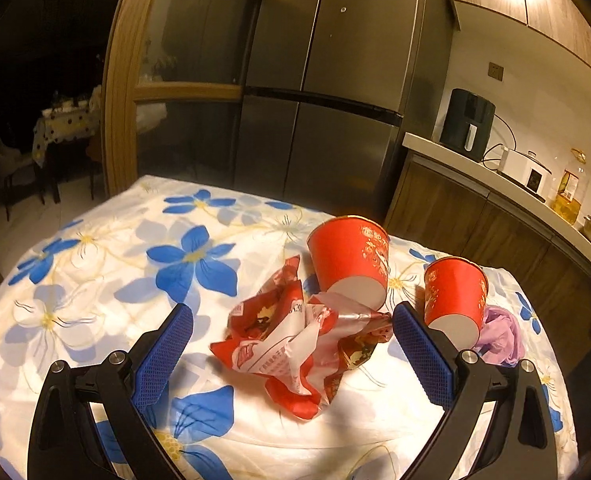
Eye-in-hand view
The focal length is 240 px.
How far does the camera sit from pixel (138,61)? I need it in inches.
~22.1 in.
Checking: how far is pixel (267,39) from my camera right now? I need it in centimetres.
~75.4 cm.
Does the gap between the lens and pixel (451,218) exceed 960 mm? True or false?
False.
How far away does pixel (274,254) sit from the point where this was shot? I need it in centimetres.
~25.7 cm.
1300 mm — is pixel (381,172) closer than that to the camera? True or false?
True.
